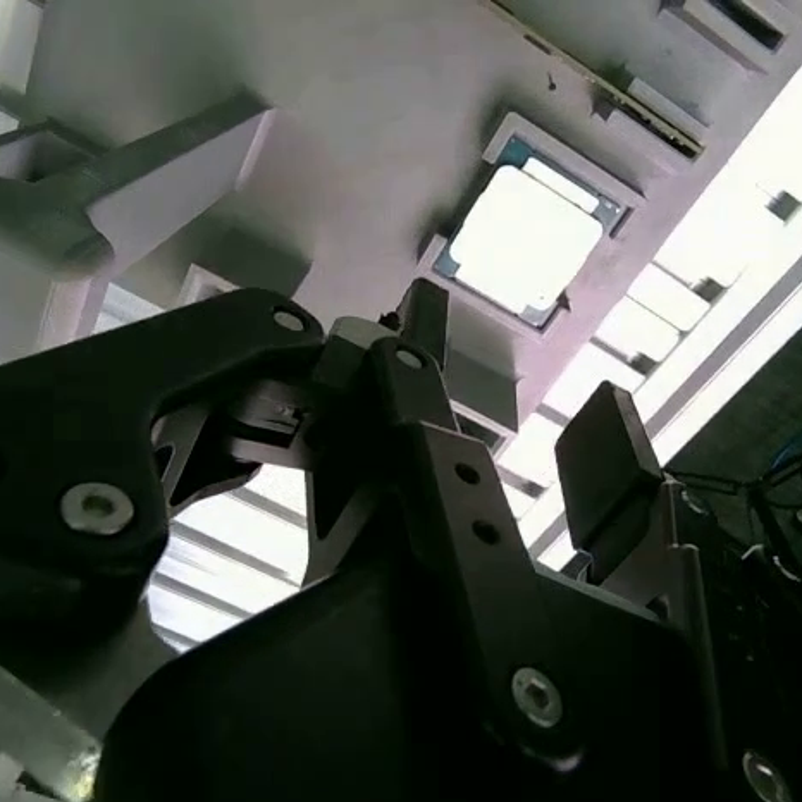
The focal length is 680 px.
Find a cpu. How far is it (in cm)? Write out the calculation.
Location: (522, 238)
Endpoints: (483, 297), (565, 176)
Apparent size = √((565 - 483)² + (297 - 176)²) = 146 px
Actual size ≈ 5.0 cm
Distance from the camera = focal length × actual size / apparent size = 680 × 5.0 / 146 = 23.3 cm
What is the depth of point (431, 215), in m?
0.249
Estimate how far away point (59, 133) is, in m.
0.229
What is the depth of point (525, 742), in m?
0.061
